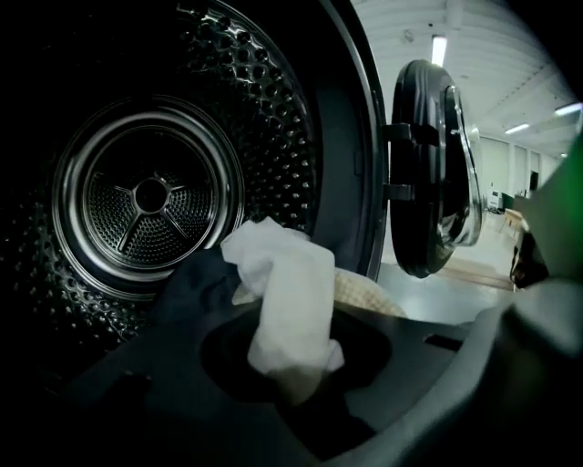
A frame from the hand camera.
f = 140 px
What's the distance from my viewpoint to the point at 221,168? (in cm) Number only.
39.9
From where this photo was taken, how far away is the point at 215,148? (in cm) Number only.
36.5
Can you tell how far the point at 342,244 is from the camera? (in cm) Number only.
16.1
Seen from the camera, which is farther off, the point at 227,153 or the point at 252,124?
point at 227,153
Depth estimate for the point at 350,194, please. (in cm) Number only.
15.2
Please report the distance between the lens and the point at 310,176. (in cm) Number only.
30.0
